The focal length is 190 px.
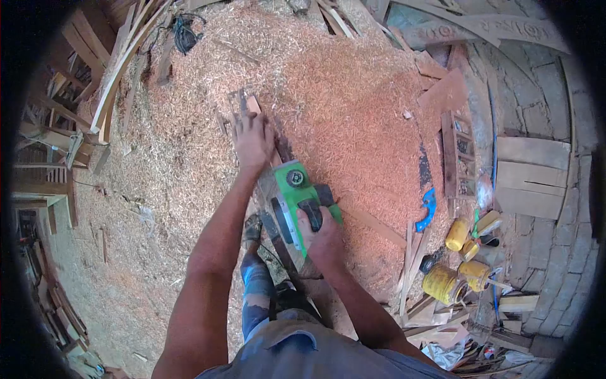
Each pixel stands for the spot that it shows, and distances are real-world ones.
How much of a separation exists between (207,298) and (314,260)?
0.231 m

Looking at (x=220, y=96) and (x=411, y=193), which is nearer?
(x=220, y=96)

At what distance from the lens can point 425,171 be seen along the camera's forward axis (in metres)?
0.654

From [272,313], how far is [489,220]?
1160 mm

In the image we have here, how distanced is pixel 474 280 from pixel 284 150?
114.3cm

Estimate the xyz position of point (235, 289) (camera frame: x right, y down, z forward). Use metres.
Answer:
(-0.517, 0.666, 1.174)

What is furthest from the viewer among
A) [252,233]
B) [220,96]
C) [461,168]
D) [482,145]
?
[252,233]

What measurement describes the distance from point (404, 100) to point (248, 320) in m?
0.965

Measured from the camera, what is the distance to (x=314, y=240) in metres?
0.377

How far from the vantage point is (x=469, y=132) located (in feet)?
1.982

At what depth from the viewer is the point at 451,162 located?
1.988ft

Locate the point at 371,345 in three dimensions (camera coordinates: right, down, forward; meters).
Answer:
(0.147, 0.352, 0.331)

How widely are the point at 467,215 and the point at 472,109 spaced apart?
57.3 centimetres

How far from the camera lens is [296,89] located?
20.86 inches

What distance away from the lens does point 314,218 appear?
38.8cm

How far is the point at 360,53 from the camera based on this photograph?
0.562 meters

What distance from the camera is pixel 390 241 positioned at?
0.668 metres

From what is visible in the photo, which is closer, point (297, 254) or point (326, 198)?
point (326, 198)

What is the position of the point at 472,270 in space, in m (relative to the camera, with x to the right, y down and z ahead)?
(0.912, 0.423, 0.724)

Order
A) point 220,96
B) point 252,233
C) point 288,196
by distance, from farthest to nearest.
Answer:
point 252,233
point 220,96
point 288,196

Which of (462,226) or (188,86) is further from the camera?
(462,226)

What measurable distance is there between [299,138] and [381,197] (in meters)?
0.335

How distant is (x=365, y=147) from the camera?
2.036 feet
